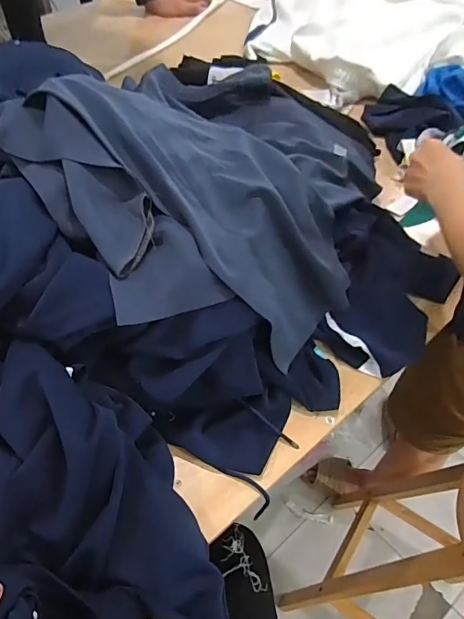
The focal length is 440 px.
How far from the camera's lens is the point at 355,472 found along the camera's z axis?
125.4 centimetres

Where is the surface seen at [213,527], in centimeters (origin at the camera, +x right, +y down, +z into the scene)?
(-2.1, 24.0, 45.4)

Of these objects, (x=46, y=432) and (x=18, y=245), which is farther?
(x=18, y=245)

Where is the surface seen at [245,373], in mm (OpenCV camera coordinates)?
(14, 78, 522)

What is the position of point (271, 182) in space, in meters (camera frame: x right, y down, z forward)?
(0.046, -0.156, 0.594)

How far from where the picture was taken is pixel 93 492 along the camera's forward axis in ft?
1.296

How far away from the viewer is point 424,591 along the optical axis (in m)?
1.138

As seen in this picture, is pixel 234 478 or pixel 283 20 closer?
pixel 234 478

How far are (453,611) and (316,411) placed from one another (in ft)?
3.135

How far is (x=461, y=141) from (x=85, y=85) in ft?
2.147

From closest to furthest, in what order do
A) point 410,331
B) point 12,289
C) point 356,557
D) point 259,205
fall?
point 12,289 < point 259,205 < point 410,331 < point 356,557

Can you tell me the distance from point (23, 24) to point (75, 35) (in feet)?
0.818

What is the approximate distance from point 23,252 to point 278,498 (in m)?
1.048

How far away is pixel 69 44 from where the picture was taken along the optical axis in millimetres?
1137

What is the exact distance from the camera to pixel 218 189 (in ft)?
1.794

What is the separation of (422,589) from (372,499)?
14.42 inches

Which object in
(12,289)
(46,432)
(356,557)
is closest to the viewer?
(46,432)

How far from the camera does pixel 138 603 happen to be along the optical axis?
378 mm

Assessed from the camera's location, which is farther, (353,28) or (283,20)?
(283,20)

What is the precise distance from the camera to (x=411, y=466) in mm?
966

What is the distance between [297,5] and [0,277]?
110.5cm

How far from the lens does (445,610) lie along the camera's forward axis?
111.0 cm

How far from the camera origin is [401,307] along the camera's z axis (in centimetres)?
66.2
